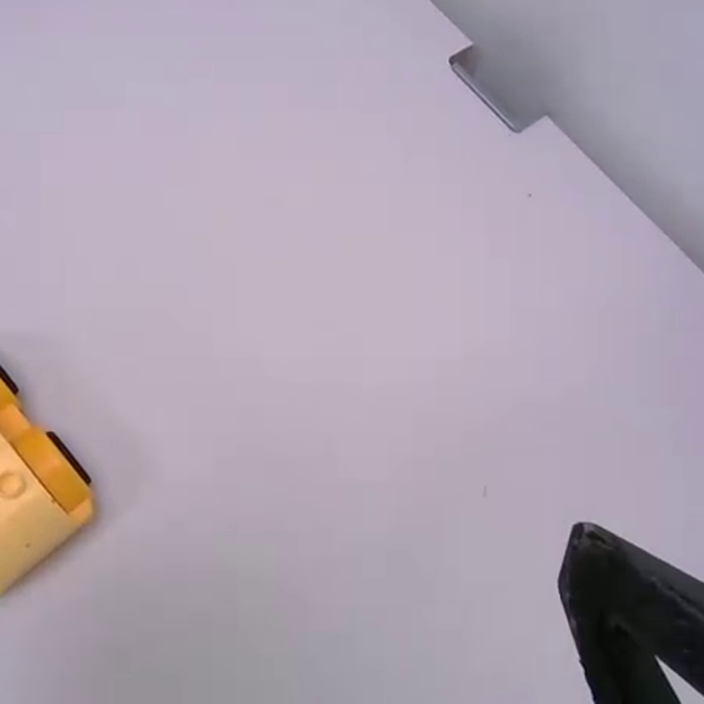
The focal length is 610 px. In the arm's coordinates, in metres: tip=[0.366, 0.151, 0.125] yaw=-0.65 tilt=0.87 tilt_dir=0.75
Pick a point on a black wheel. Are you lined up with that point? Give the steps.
Black wheel: at (62, 447)
Where the gripper would land, going straight down: (191, 583)
Error right in the image ~ -0.053 m
Error up in the image ~ 0.049 m
Image right, in the arm's axes = (cos(yaw), sin(yaw)) = (cos(-0.65), sin(-0.65)) = (0.796, -0.605)
Image up, in the arm's axes = (-sin(yaw), cos(yaw)) = (0.605, 0.796)
Move = error right * image right + error up * image up = -0.053 * (0.796, -0.605) + 0.049 * (0.605, 0.796) = (-0.013, 0.071) m
Goal = tip + move = (0.366, 0.151) + (-0.013, 0.071) = (0.353, 0.222) m
Length of the move = sqrt((-0.013)**2 + 0.071**2) = 0.072 m
Lined up (within 0.02 m)? 0.072 >= 0.02, so no
